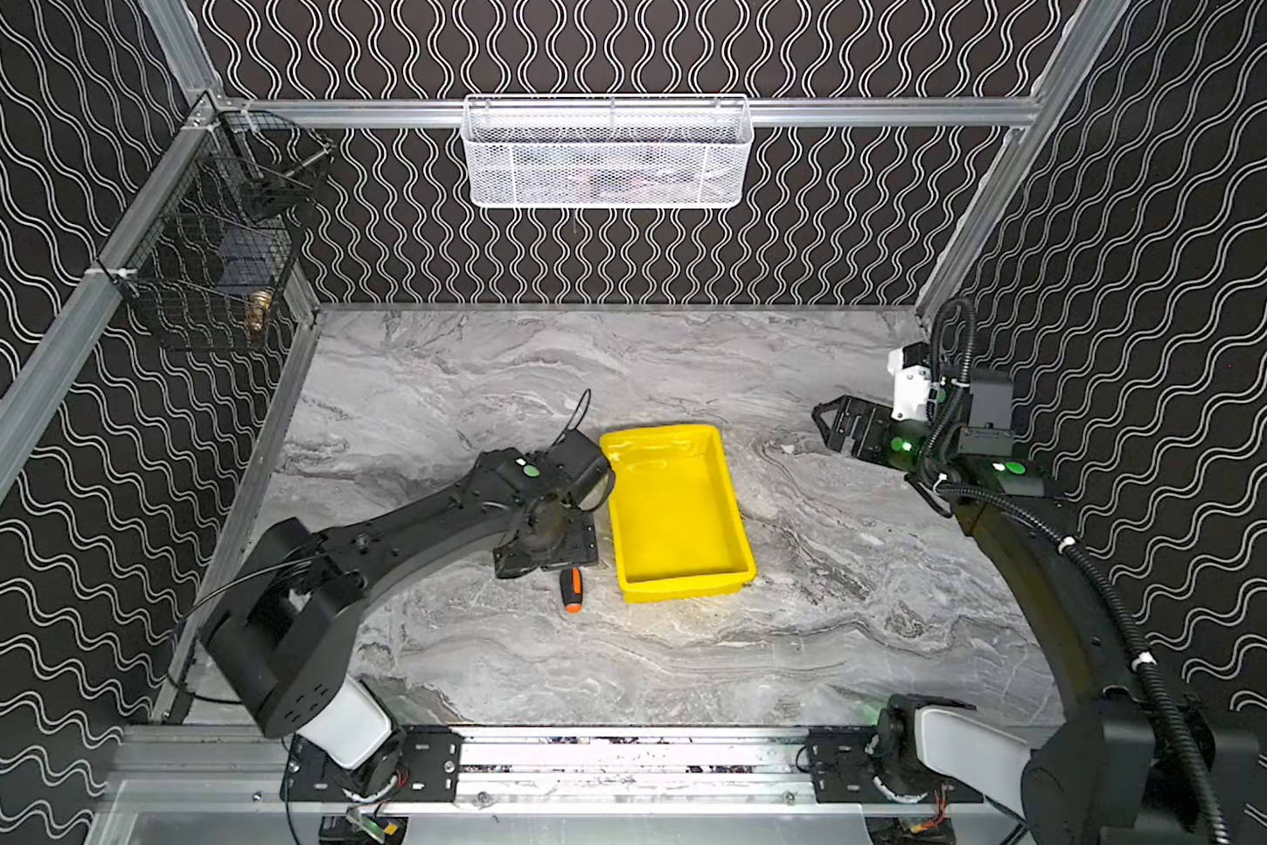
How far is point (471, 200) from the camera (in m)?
0.938
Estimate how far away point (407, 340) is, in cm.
117.9
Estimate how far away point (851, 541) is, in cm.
94.0
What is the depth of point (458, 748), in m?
0.768
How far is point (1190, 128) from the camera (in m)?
0.719
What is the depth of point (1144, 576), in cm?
76.9
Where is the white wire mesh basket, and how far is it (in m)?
(581, 138), 0.606 m
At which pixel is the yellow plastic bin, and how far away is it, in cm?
(682, 530), 94.7 cm
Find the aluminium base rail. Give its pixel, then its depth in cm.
(252, 797), 73.8 cm
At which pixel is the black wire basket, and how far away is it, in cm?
(212, 262), 95.8 cm
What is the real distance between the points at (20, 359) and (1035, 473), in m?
0.948
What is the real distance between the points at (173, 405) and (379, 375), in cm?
32.7
